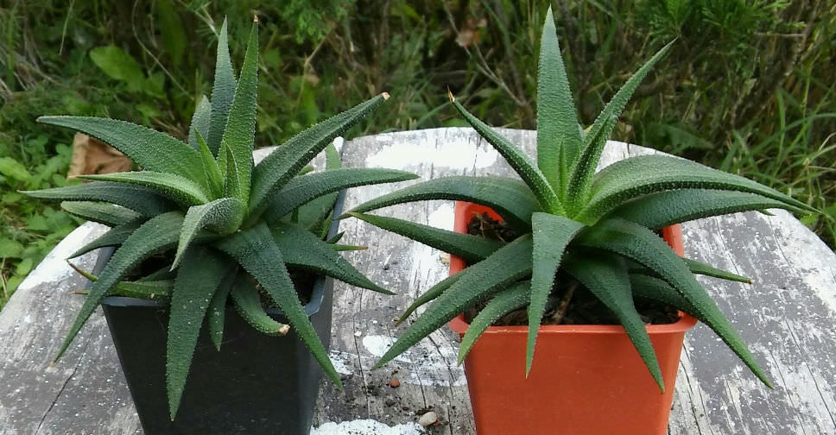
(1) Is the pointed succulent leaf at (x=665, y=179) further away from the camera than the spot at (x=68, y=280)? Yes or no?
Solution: No.
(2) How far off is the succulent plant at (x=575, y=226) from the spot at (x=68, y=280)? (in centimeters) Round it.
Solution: Approx. 30 centimeters.
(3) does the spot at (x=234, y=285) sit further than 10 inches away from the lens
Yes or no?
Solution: Yes.
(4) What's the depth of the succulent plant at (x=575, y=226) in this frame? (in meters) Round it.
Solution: Approx. 0.47 meters.
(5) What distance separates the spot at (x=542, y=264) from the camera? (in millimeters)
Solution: Approx. 457 millimeters.
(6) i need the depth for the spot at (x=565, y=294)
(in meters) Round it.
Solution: Approx. 0.51 meters.
